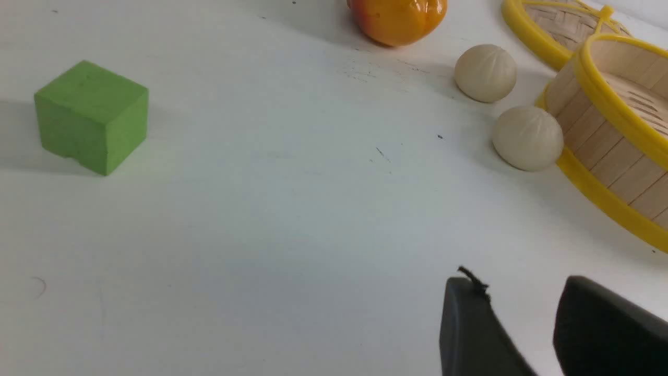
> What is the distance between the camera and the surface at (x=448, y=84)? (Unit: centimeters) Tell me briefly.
Around 41 cm.
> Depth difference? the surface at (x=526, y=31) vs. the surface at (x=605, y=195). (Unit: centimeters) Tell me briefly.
by 17 cm
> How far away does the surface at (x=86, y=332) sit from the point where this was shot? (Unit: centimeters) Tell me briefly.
Its depth is about 18 cm.
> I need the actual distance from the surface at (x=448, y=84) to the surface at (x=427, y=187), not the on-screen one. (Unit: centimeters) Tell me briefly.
It comes to 14 cm.
